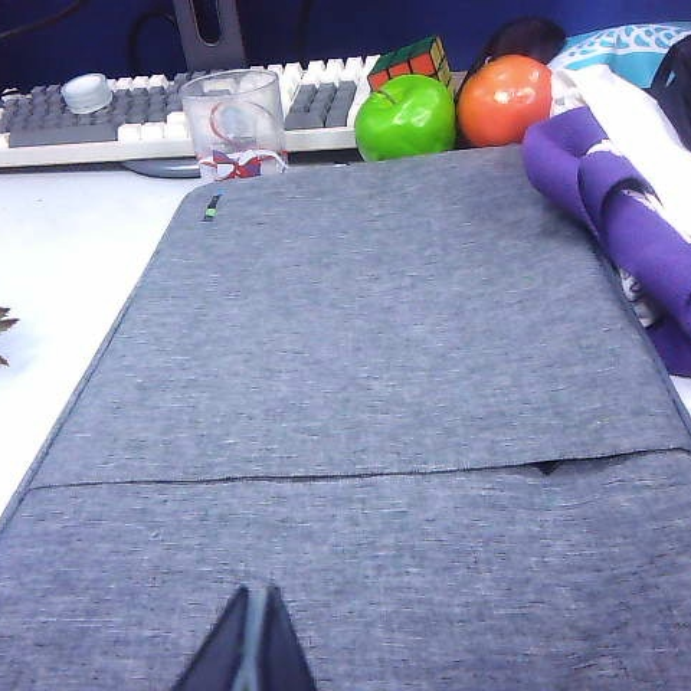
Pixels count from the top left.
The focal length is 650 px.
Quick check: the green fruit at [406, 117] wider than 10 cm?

No

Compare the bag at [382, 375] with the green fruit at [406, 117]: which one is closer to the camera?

bag

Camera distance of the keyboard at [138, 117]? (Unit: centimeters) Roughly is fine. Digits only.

66

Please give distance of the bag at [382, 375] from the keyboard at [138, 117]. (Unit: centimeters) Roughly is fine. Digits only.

47

